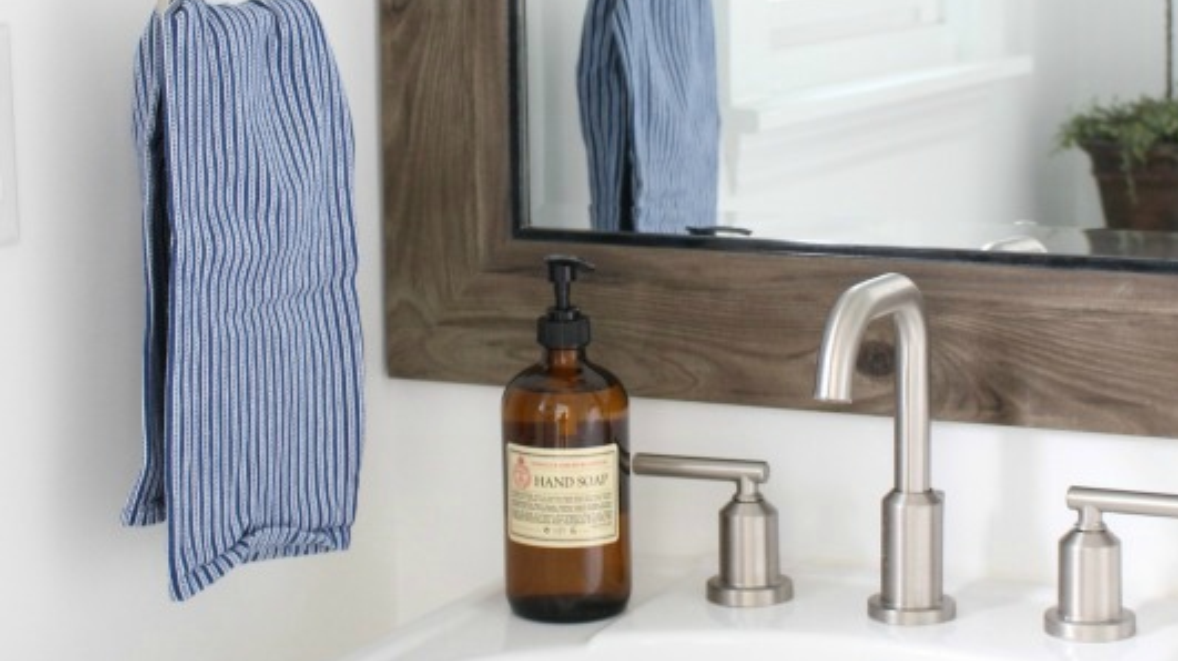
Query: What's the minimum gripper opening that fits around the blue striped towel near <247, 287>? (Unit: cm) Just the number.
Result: 11
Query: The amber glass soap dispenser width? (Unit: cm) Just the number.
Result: 7
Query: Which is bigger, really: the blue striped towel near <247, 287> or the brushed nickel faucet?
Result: blue striped towel
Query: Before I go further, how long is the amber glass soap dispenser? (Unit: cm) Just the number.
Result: 20
